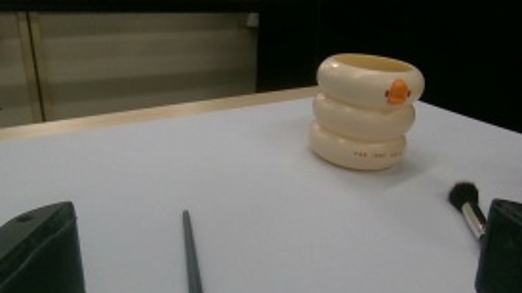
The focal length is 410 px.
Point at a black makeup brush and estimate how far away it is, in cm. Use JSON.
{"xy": [463, 195], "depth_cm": 35.3}
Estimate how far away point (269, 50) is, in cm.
146.8
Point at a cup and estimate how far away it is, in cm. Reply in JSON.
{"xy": [370, 84], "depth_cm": 36.7}
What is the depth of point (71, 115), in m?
1.53
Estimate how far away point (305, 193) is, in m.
0.36
